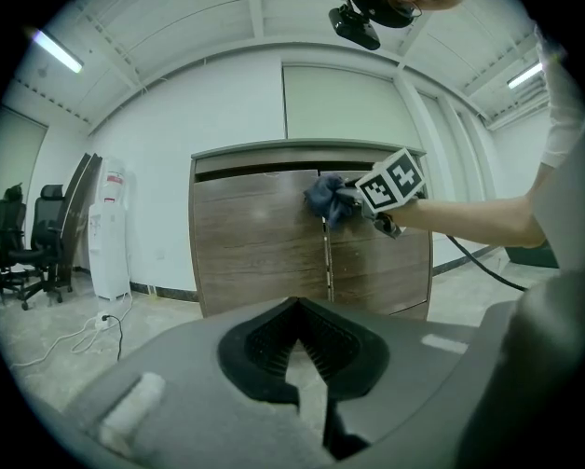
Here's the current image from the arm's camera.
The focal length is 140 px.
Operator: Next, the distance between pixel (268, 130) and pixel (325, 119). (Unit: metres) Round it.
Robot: 0.61 metres
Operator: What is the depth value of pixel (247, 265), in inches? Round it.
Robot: 14 inches
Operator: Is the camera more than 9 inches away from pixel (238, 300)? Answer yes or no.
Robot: yes
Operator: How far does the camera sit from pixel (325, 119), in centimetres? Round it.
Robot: 107 centimetres
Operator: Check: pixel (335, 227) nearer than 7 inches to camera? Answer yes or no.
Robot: no
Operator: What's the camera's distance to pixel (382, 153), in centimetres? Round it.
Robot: 36 centimetres
